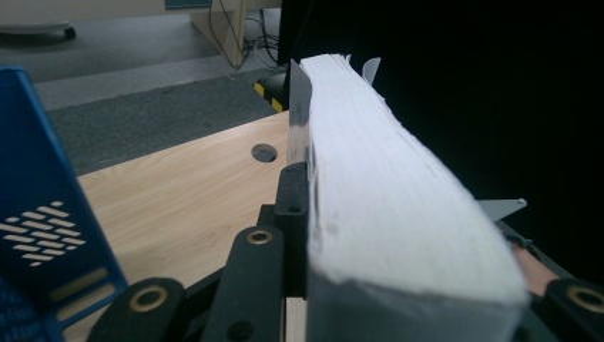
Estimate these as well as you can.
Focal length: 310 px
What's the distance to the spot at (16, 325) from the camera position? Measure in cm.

26.0 centimetres

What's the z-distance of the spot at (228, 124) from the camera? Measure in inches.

58.9 inches

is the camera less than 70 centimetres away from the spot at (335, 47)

no

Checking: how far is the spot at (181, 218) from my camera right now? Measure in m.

0.457 metres

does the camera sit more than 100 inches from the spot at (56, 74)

no

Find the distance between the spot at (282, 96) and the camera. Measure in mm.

1724 millimetres

